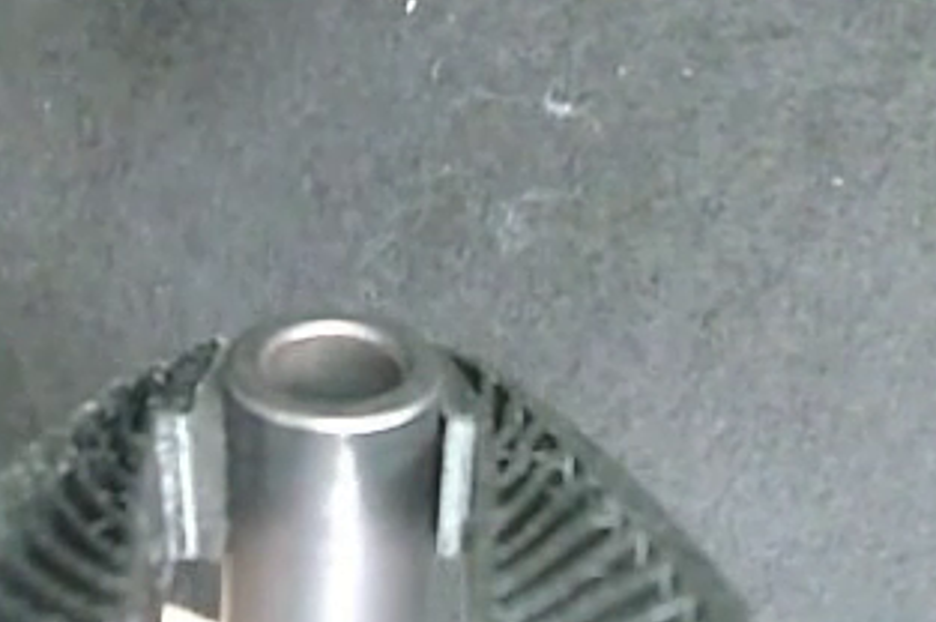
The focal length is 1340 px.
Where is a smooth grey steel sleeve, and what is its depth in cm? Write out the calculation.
Position in the image: (300, 417)
Edges: (228, 532), (435, 532)
Apparent size = 435 − 228 = 207 px
True size ≈ 1.9 cm
Distance from the camera = focal length × true size / apparent size = 1340 × 1.9 / 207 = 12.3 cm
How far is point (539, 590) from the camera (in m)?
0.10
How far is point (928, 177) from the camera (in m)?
0.17
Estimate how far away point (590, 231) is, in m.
0.18
